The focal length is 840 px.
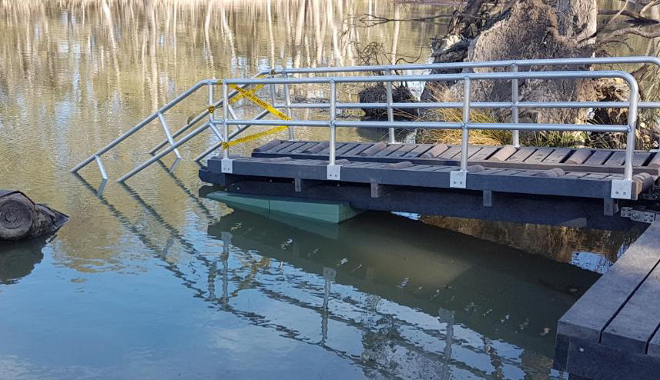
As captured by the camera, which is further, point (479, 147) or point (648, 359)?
point (479, 147)

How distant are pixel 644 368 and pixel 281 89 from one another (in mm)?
12369

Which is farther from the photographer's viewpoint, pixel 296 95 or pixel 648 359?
pixel 296 95

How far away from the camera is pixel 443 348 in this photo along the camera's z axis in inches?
228

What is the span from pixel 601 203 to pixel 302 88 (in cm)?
948

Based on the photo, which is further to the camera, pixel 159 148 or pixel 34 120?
pixel 34 120

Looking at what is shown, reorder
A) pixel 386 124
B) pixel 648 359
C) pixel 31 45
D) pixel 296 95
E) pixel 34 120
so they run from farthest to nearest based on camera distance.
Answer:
pixel 31 45, pixel 296 95, pixel 34 120, pixel 386 124, pixel 648 359

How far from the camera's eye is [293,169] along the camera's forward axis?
8.09m

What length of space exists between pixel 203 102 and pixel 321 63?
4.94 meters

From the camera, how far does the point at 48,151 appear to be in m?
10.6

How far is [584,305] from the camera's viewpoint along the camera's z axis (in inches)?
172

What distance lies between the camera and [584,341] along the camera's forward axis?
13.5ft

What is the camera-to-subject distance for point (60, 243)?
765cm

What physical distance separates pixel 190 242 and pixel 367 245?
1.65 meters

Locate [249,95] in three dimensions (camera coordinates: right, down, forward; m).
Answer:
(-0.82, -0.95, 8.50)

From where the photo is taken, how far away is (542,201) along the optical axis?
7041mm

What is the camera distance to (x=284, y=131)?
11267mm

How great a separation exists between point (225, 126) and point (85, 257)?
1.90 metres

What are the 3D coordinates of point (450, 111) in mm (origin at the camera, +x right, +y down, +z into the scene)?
(1652, -1069, 11538)

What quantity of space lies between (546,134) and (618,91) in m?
1.36

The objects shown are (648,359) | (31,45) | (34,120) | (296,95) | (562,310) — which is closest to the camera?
(648,359)

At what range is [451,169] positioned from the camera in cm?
725

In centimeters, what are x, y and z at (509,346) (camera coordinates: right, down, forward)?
(122, 106, 579)
